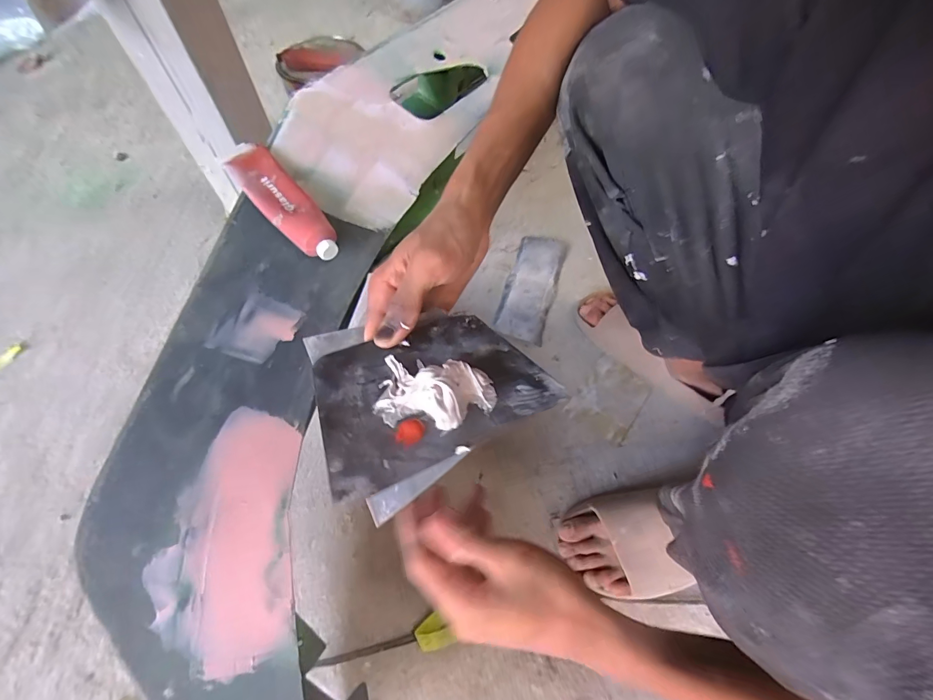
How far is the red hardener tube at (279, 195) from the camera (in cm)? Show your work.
Edges: (235, 148), (332, 259)
Actual size ≈ 15.1 cm
Size in the image = √((332 − 235)² + (259 − 148)²) = 147 px
Focal length ≈ 400 px
Depth = focal length × actual size / size in the image = 400 × 15.1 / 147 = 41.1 cm
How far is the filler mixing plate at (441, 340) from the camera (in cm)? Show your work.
Edges: (321, 430), (564, 389)
Actual size ≈ 14.4 cm
Size in the image = √((564 − 321)² + (430 − 389)²) = 246 px
Depth = focal length × actual size / size in the image = 400 × 14.4 / 246 = 23.4 cm
